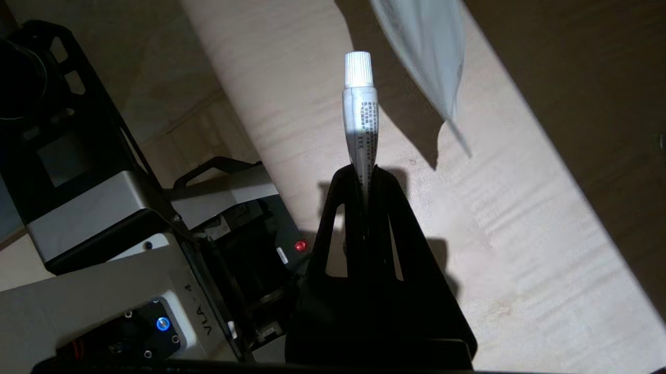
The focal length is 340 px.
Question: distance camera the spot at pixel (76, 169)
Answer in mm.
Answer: 401

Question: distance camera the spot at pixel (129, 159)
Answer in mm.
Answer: 396

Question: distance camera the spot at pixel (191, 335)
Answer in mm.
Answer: 342

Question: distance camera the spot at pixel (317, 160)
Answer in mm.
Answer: 273

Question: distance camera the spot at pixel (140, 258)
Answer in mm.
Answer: 330

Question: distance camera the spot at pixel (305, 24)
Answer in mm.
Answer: 279

